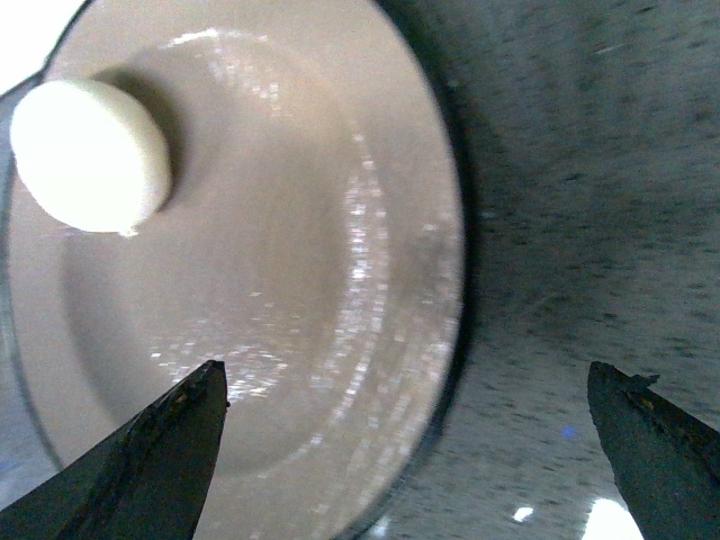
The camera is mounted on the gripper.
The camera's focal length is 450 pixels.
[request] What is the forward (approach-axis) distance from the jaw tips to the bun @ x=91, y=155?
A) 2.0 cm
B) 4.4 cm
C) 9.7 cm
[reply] C
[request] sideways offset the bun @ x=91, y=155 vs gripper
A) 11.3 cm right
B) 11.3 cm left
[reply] B
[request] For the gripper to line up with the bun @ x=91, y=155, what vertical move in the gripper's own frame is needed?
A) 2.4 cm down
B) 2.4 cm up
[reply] B
